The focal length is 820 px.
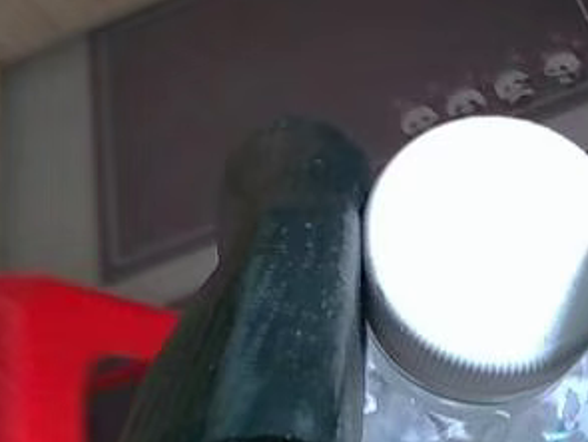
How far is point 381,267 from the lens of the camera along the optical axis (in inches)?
3.11

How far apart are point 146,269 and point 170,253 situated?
3.8 cm

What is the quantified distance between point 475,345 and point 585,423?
0.042m

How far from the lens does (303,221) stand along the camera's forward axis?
76 millimetres

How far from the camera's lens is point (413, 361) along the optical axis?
81mm

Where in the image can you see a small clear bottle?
(491, 417)

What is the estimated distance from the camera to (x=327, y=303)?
0.221 ft

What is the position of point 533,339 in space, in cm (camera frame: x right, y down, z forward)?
(2.2, 1.1, 7.5)

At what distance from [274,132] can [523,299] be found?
37mm

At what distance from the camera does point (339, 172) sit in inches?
3.38

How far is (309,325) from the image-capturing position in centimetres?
6.4

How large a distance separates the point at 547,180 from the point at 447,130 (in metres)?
0.012

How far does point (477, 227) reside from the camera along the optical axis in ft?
0.262

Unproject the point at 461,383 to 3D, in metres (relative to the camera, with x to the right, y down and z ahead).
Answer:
(0.016, 0.016, 0.079)

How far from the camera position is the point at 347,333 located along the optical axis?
0.067 meters
